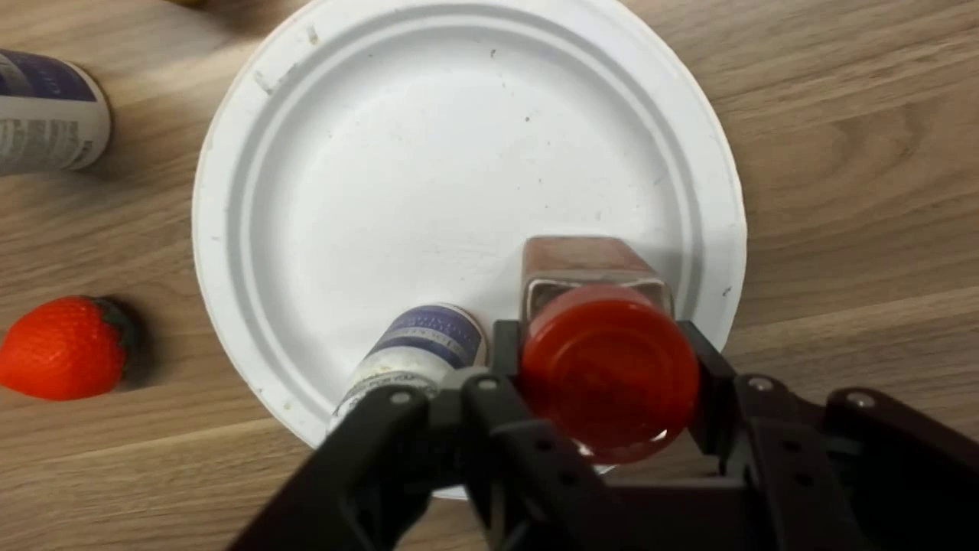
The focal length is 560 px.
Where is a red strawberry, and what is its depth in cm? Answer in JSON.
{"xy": [66, 349], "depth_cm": 22.7}
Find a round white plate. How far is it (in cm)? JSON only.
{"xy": [440, 128], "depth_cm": 22.7}
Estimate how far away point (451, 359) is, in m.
0.20
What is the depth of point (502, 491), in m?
0.10
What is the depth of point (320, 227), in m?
0.24
